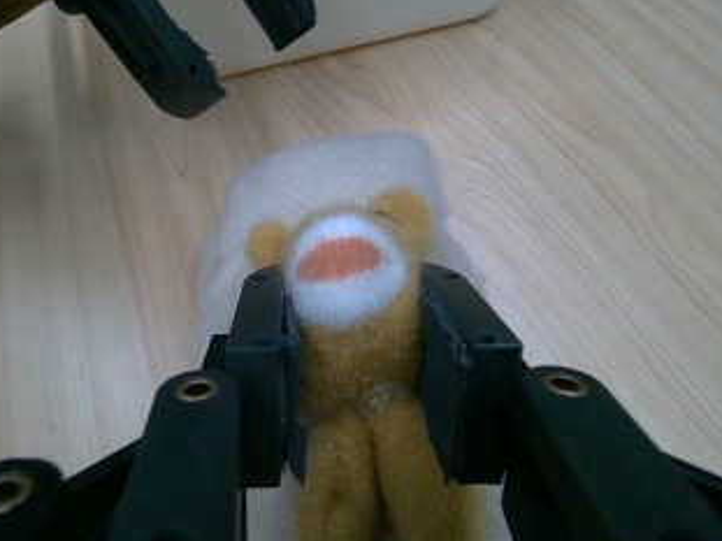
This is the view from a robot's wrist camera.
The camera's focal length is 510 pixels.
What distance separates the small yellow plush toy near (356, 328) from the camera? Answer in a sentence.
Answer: Looking through the camera, the small yellow plush toy near (356, 328) is about 84 mm away.
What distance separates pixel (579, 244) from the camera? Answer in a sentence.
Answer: Looking through the camera, pixel (579, 244) is about 268 mm away.
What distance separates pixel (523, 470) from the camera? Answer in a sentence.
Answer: Looking through the camera, pixel (523, 470) is about 70 mm away.
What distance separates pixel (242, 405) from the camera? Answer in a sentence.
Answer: Looking through the camera, pixel (242, 405) is about 70 mm away.
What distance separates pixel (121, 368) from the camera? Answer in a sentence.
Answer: Looking through the camera, pixel (121, 368) is about 220 mm away.
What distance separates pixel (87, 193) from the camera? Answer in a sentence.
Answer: Looking through the camera, pixel (87, 193) is about 269 mm away.
